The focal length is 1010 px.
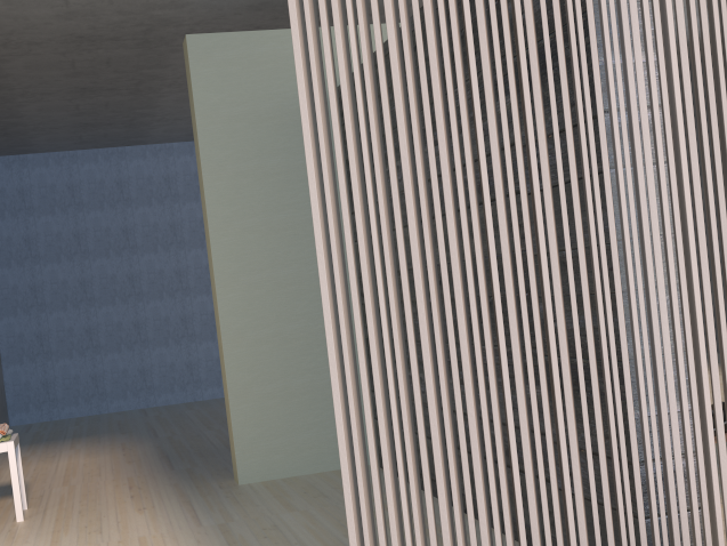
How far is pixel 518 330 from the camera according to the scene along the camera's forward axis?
7.48 feet

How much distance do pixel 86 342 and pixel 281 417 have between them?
539cm

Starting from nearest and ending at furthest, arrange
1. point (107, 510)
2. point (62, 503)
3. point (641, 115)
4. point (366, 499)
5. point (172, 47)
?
1. point (366, 499)
2. point (641, 115)
3. point (107, 510)
4. point (62, 503)
5. point (172, 47)

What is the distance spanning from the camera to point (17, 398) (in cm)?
1028

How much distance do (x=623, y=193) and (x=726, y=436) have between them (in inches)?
142

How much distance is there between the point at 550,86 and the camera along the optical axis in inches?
90.5

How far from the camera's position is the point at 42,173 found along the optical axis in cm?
1044

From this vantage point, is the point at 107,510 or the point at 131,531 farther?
the point at 107,510

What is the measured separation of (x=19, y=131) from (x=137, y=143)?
1.59m

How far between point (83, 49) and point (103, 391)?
479 cm

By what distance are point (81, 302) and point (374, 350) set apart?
8834mm

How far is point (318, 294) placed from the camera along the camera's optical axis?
5.76 meters

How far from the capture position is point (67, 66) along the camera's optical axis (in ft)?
23.1

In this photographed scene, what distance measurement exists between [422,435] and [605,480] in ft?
1.48

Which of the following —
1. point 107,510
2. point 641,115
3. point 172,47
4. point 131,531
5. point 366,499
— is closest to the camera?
point 366,499

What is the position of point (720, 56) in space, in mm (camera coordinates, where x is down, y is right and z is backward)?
(-499, 826, -2410)

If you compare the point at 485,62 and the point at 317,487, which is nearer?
the point at 485,62

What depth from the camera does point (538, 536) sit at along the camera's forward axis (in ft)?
7.37

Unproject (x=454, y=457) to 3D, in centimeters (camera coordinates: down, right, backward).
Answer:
(41, 20, -223)

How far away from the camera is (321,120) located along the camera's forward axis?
7.09 feet

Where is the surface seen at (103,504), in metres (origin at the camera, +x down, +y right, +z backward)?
(1.27, -1.43, -5.46)

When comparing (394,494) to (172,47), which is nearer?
(394,494)

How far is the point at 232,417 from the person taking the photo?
5606 mm
